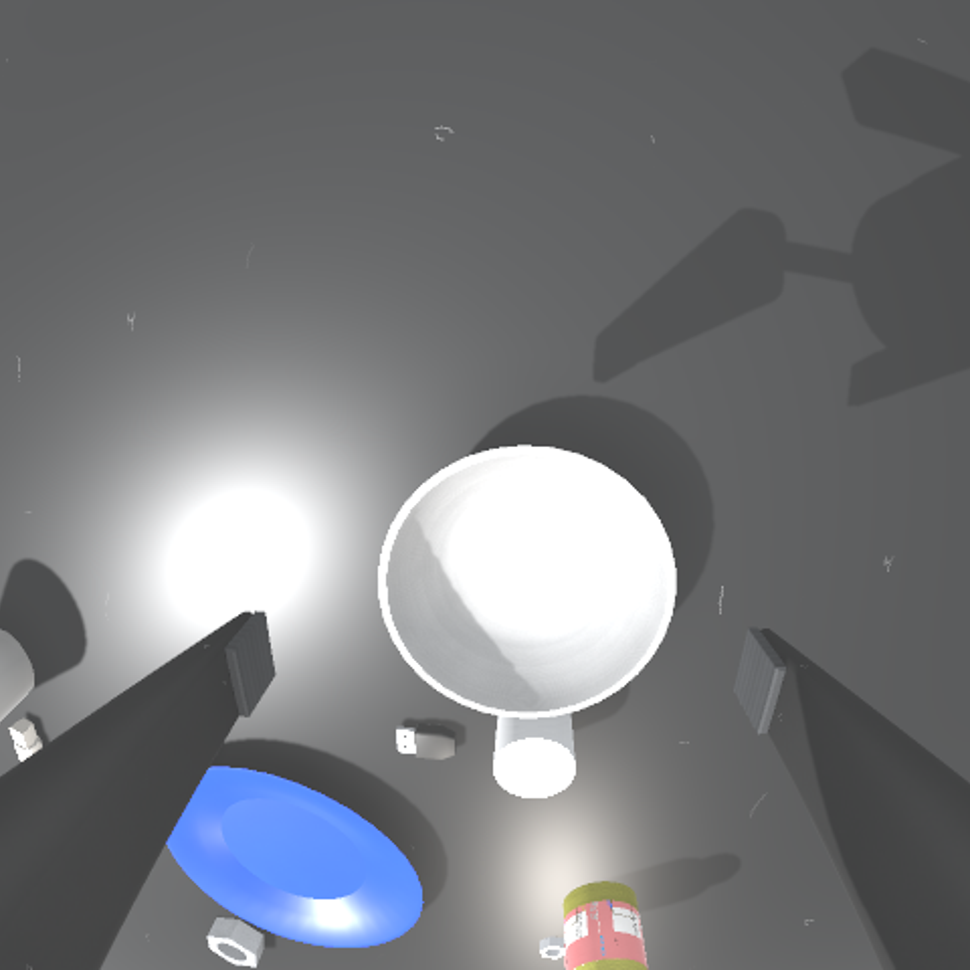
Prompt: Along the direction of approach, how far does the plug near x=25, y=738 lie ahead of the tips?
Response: 0.11 m

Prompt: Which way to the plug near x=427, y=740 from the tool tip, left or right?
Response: left

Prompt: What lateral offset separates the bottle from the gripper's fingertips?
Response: 0.05 m to the right

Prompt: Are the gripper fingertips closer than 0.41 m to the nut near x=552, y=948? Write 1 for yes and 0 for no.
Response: 1

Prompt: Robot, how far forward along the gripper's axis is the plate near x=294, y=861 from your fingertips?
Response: 0.12 m

